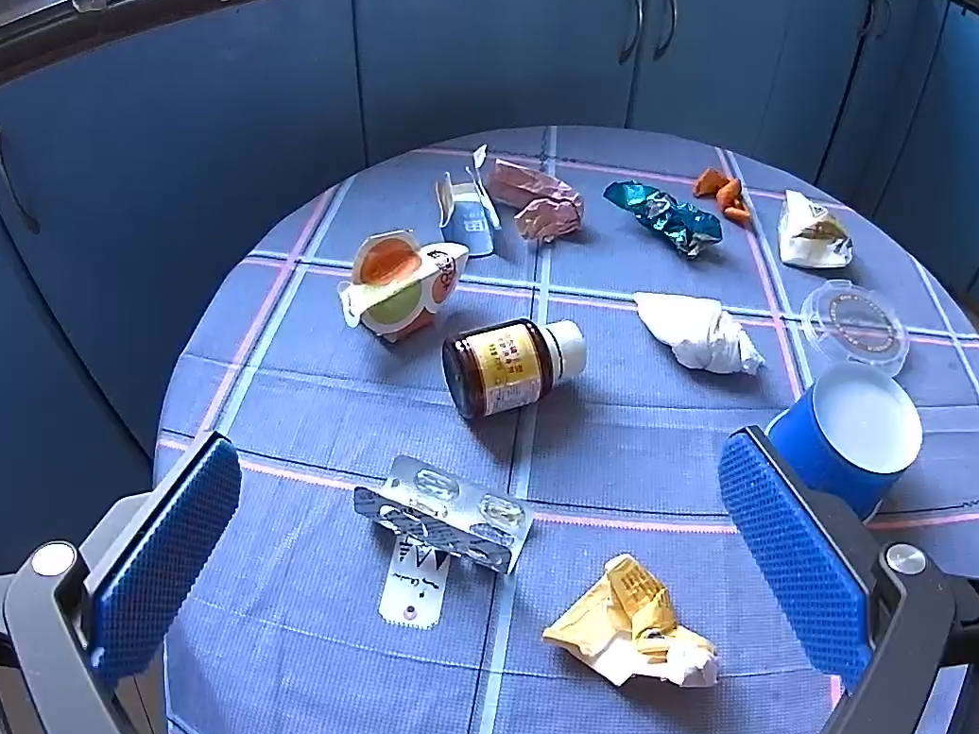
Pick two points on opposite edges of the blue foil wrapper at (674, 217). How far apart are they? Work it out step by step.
True span ≈ 7.9 cm
Edges: (622, 180), (710, 243)
Span in the image = √((710 − 622)² + (243 − 180)²) = 108 px
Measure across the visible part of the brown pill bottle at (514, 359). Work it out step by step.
True span ≈ 4.2 cm
Edges: (504, 322), (527, 405)
Span in the image = √((527 − 504)² + (405 − 322)²) = 86 px
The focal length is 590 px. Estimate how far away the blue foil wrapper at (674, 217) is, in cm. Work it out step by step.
Distance from the camera = focal length × true span ÷ span in the image = 590 × 7.9 ÷ 108 = 43.2 cm
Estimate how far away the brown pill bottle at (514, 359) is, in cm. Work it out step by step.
Distance from the camera = focal length × true span ÷ span in the image = 590 × 4.2 ÷ 86 = 28.8 cm
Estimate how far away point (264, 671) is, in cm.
19.6
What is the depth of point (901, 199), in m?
1.318
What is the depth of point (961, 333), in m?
0.341
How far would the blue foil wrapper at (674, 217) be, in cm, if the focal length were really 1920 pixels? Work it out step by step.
Distance from the camera = focal length × true span ÷ span in the image = 1920 × 7.9 ÷ 108 = 140.4 cm
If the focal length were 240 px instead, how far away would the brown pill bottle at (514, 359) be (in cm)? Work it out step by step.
Distance from the camera = focal length × true span ÷ span in the image = 240 × 4.2 ÷ 86 = 11.7 cm
